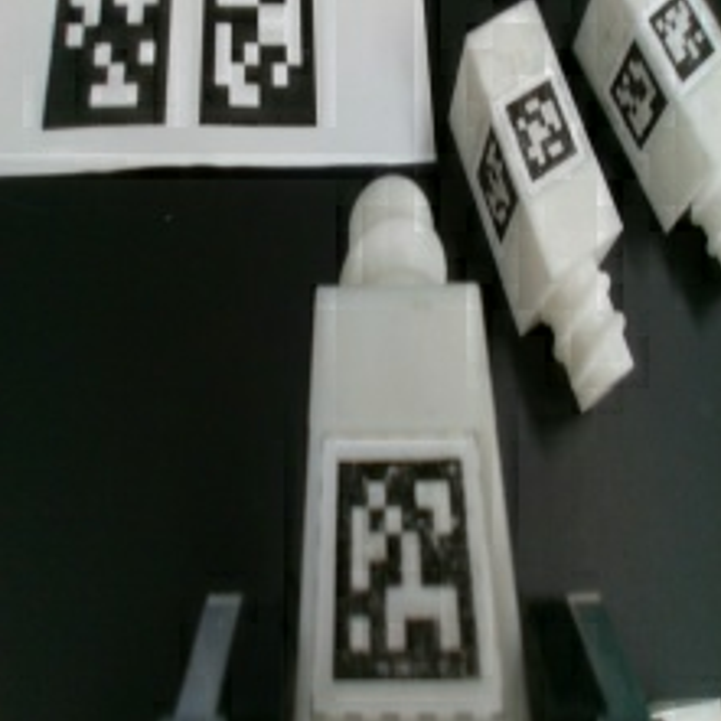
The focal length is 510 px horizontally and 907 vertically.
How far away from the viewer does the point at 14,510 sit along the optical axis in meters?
0.17

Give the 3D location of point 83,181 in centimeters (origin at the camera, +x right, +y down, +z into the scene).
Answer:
(-10.8, -3.9, 20.2)

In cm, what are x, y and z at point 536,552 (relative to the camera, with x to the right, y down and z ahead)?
(6.3, 3.9, 18.5)

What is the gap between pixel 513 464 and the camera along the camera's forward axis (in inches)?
7.55

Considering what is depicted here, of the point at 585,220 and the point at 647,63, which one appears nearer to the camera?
the point at 585,220

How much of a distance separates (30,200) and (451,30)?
0.584 feet

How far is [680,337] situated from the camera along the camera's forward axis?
0.686ft

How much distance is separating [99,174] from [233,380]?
0.07 metres

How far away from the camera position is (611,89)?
0.23 m

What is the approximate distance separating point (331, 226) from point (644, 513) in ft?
0.44

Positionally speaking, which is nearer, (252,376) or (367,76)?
(252,376)

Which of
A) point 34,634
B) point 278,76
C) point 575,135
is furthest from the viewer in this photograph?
point 278,76

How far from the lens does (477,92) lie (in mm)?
196

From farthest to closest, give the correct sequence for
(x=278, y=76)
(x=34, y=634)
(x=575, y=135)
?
(x=278, y=76), (x=575, y=135), (x=34, y=634)

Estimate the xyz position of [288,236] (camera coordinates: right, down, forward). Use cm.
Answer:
(-2.8, -2.8, 20.4)

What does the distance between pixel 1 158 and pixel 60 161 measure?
2.2cm

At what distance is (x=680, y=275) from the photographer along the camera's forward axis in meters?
0.21

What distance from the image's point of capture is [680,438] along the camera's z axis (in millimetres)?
199

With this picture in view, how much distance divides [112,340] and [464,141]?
14.3 cm

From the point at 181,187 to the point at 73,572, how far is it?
88mm

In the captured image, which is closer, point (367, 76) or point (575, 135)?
point (575, 135)

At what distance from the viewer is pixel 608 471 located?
0.19 meters

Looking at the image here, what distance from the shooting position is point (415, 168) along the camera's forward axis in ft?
0.71
